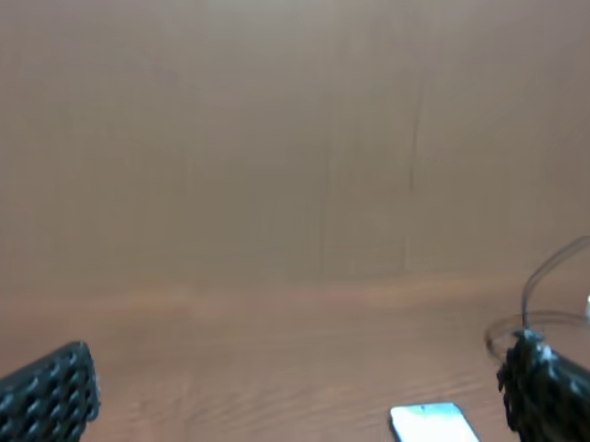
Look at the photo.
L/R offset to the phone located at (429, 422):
141 mm right
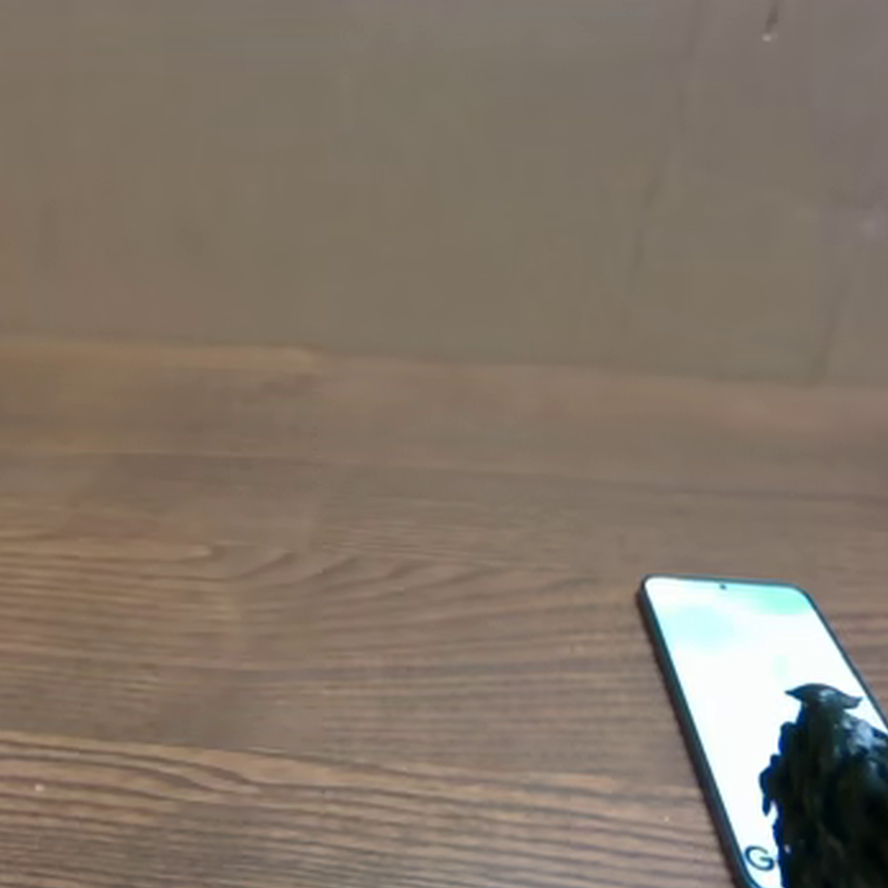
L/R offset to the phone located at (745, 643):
178 mm right
